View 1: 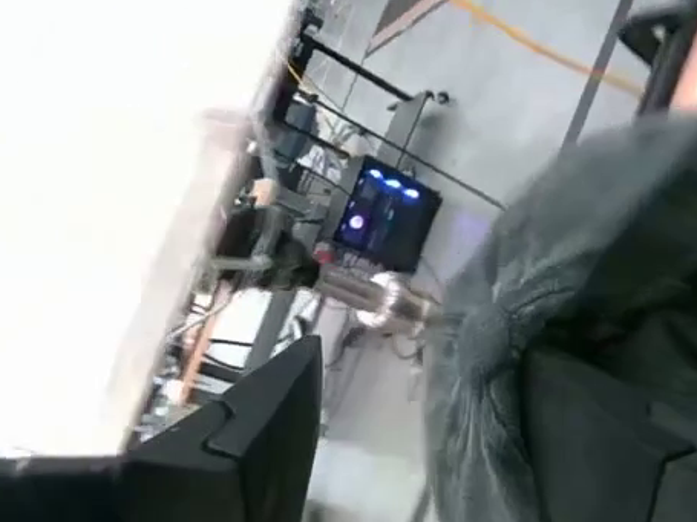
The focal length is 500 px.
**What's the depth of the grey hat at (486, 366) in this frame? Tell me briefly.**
About 9.3 cm from the camera.

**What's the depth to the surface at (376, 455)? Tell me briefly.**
The camera is 221.7 cm from the surface at (376, 455).

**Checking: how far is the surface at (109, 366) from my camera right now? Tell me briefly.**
Roughly 16.8 cm from the viewpoint.

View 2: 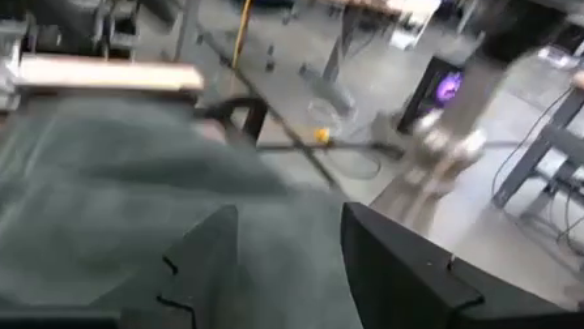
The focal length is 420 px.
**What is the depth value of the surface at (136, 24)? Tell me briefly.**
About 209.9 cm from the camera.

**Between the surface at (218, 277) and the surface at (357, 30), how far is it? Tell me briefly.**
roughly 305.5 cm

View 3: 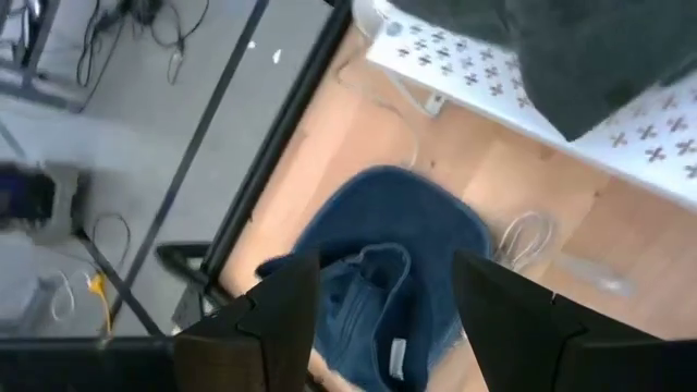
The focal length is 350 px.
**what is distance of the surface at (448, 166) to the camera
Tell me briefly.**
Depth: 34.3 cm.

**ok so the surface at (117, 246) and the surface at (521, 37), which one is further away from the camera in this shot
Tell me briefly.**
That's the surface at (117, 246).

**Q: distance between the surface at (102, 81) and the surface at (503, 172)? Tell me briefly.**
About 249.4 cm apart.

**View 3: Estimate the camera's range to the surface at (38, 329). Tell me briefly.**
About 217.8 cm.

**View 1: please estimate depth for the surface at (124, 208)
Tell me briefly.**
Its depth is about 15.3 cm.

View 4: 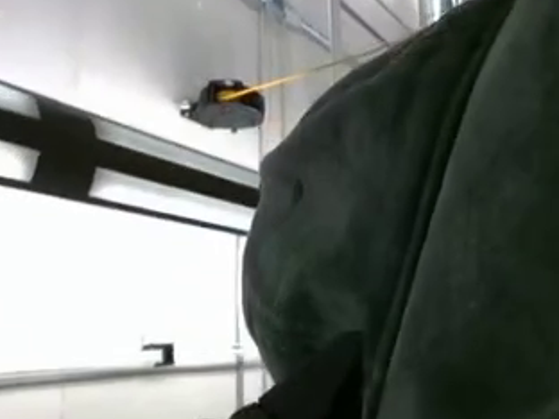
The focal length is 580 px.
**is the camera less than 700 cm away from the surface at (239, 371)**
Yes

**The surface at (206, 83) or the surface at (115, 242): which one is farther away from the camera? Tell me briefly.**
It's the surface at (206, 83).

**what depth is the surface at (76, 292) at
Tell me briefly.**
221.1 cm from the camera.

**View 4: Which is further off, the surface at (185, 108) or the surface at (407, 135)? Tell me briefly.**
The surface at (185, 108) is further away.

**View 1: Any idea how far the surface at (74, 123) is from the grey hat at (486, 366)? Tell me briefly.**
It's about 13.5 cm.

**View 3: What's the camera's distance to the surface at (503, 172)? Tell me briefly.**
I'd say 32.2 cm.

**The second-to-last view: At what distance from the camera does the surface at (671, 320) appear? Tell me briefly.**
Somewhere near 26.2 cm.

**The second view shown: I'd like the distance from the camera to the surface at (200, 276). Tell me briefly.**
6.6 cm or so.

